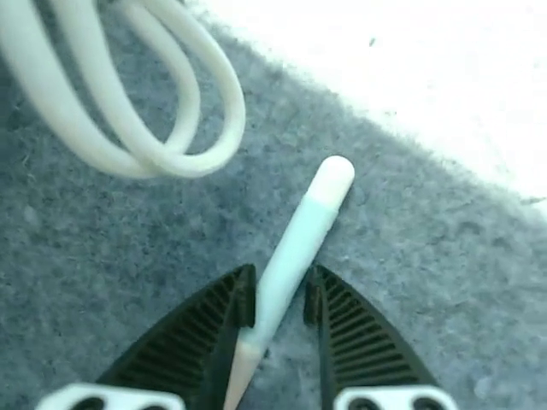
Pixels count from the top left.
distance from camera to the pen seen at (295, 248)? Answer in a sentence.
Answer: Relative to the camera, the pen seen at (295, 248) sits at a depth of 12.0 cm.
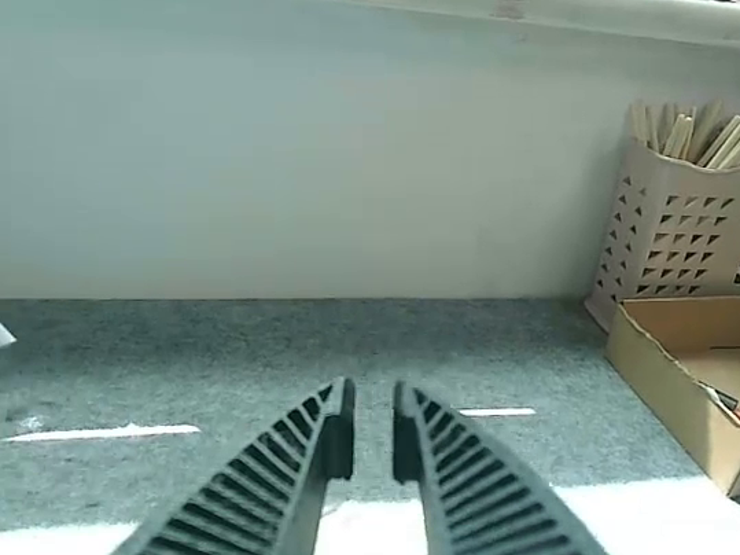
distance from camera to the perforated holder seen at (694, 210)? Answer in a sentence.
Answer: Relative to the camera, the perforated holder seen at (694, 210) sits at a depth of 46.9 cm.
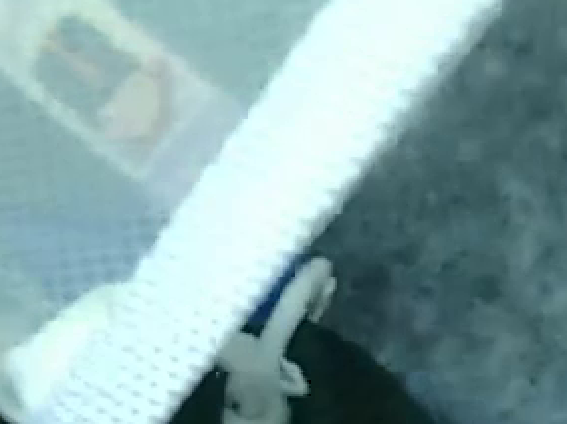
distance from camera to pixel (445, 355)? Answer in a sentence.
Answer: Relative to the camera, pixel (445, 355) sits at a depth of 12.4 cm.
